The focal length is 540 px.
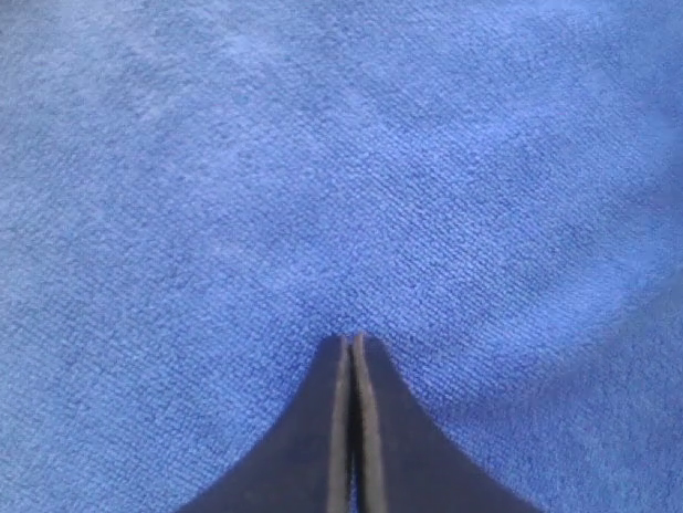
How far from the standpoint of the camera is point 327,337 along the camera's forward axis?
114 millimetres

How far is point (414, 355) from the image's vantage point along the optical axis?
0.116 metres

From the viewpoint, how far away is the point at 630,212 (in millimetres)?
128

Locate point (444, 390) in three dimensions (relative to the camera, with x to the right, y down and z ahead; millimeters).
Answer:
(22, 28, 116)

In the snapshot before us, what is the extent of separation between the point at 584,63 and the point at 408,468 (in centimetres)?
10.2

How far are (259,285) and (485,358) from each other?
50 millimetres

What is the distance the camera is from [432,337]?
0.381ft

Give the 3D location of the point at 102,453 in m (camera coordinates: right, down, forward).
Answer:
(-0.045, 0.037, 0.106)

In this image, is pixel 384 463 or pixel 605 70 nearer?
pixel 384 463

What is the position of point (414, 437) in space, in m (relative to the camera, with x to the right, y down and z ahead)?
(0.010, 0.026, 0.079)

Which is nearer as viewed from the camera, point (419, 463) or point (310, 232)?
point (419, 463)

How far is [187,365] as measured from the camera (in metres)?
0.109

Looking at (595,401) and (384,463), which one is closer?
(384,463)

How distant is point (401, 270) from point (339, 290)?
0.046ft

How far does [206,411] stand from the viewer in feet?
0.358

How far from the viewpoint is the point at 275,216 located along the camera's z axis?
0.111 meters

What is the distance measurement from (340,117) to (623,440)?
97 mm

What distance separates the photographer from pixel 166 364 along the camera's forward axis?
4.26 inches

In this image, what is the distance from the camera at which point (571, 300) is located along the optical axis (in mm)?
122

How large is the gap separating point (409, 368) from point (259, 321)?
0.109 feet
